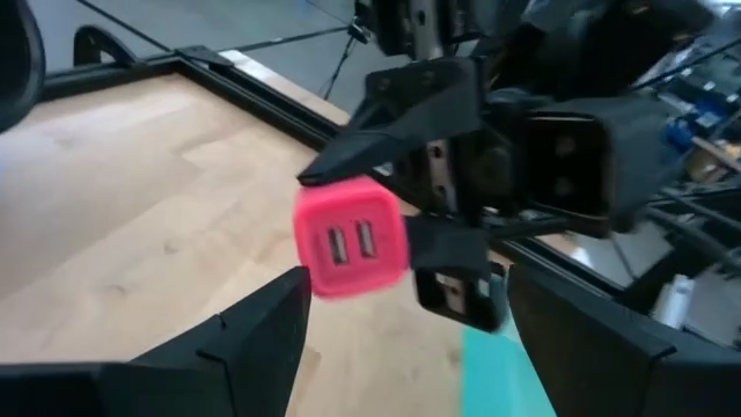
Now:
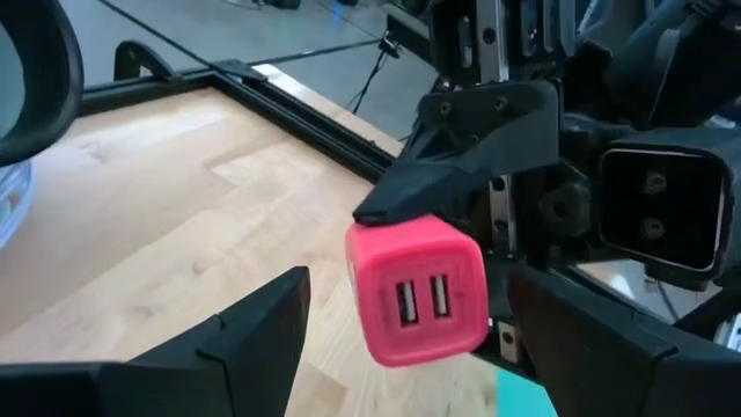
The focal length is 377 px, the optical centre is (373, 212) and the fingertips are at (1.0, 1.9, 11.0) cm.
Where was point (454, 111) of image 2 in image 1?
[393, 87]
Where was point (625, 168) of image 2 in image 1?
[541, 134]
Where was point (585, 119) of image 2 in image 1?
[518, 93]
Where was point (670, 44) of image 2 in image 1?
[580, 25]
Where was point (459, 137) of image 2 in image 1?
[397, 110]
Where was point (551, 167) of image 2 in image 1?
[477, 134]
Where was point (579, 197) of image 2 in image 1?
[501, 160]
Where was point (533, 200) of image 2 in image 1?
[466, 165]
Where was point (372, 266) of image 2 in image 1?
[306, 216]
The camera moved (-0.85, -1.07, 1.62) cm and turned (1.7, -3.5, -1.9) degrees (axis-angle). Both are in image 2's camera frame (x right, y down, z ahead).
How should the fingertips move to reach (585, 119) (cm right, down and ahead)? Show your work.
In image 1: (518, 93)
Lens distortion: small
With the camera's turn undone = (518, 93) rotated by (-1.7, 3.5, 1.9) degrees = (547, 108)
Disparity in x = 547 - 585 = -38 px
Pixels from centre = 547 - 373 = 174 px
Depth = (focal length * move right - pixels from centre * move ahead) / disparity = (377 * (-0.85) - 174 * 1.62) / (-38) = (-320.45 - 281.88) / (-38) = -602.33 / (-38) = 15.9 cm
Right of the camera = (x - centre x) * depth / focal length = (585 - 373) * 15.9 / 377 = 8.9 cm
Down from the camera = (y - centre y) * depth / focal length = (119 - 212) * 15.9 / 377 = -3.9 cm
From the fingertips = (right, down, depth) - fingertips = (8.9, -3.9, 15.9) - (1.0, 1.9, 11.0) = (7.9, -5.8, 4.9) cm
Between the fingers? no
